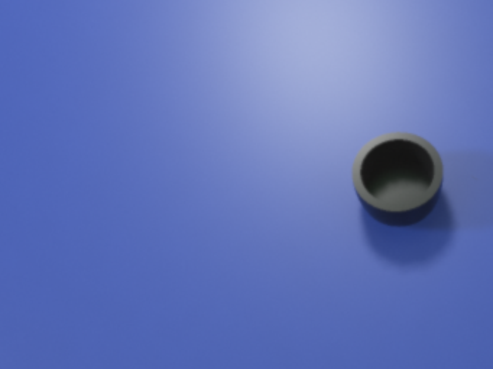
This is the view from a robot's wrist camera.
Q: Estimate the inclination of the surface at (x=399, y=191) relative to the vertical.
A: Approx. 90°.
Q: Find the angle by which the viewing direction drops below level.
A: Approx. 58°.
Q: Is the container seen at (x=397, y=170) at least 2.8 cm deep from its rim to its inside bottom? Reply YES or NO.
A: NO.
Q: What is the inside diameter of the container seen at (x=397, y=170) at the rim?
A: Approx. 3.5 cm.
